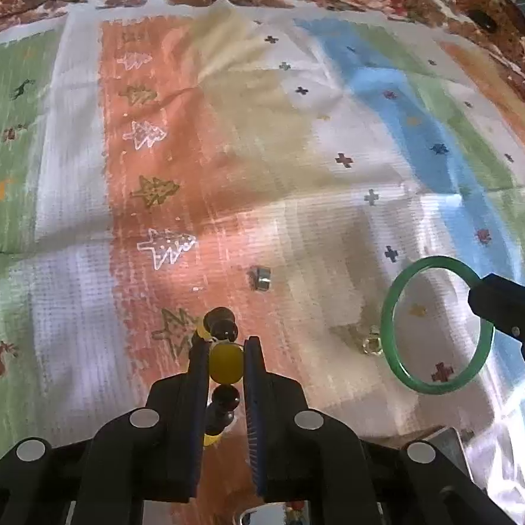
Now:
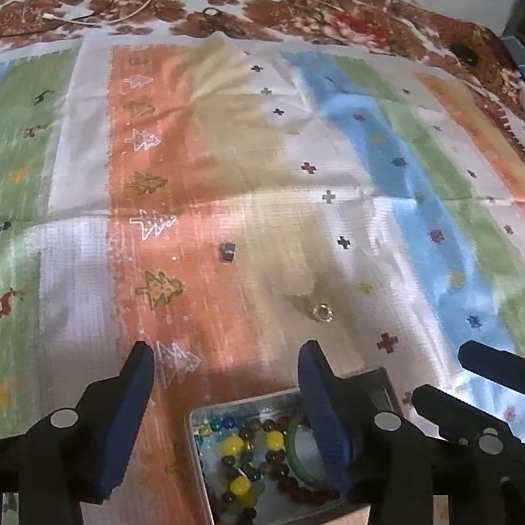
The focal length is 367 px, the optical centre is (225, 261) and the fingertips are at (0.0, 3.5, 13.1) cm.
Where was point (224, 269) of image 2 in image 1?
[258, 300]
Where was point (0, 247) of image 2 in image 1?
out of view
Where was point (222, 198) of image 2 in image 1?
[249, 208]
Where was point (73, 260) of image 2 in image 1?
[73, 305]
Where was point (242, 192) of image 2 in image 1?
[272, 198]
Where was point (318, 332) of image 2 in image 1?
[370, 370]
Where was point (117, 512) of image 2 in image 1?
out of view
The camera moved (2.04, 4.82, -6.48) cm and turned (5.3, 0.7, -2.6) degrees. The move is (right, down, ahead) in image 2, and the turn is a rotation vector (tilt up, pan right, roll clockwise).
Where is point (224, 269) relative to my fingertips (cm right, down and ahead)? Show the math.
Same point in image 1: (258, 300)
Lens distortion: small
Corrected for the turn = (258, 300) rotated by (-5.3, -0.7, 2.6) degrees = (251, 336)
Parallax in y = 336 - 269 = 67 px
Pixels from centre = 336 - 261 = 75 px
Depth = (focal length * move down - pixels from centre * move ahead) / parallax = (367 * 4.82 - 75 * (-6.48)) / 67 = (1768.94 - (-486)) / 67 = 2254.94 / 67 = 33.7 cm
Right of the camera = (x - centre x) * depth / focal length = (224 - 225) * 33.7 / 367 = -0.1 cm
Down from the camera = (y - centre y) * depth / focal length = (269 - 261) * 33.7 / 367 = 0.7 cm
From the fingertips = (right, down, depth) - fingertips = (-0.1, 0.7, 33.7) - (0.0, 3.5, 13.1) = (-0.1, -2.8, 20.6) cm
Would closing now pinch that exact spot? no
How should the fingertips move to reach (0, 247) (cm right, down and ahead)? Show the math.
Same point in image 1: out of view, so can't triangulate
Depth by eye ≈ 29.3 cm
Right of the camera ≈ -20.8 cm
Down from the camera ≈ -1.3 cm
From the fingertips = (right, down, depth) - fingertips = (-20.8, -1.3, 29.3) - (0.0, 3.5, 13.1) = (-20.8, -4.8, 16.2) cm
Would closing now pinch that exact spot? no
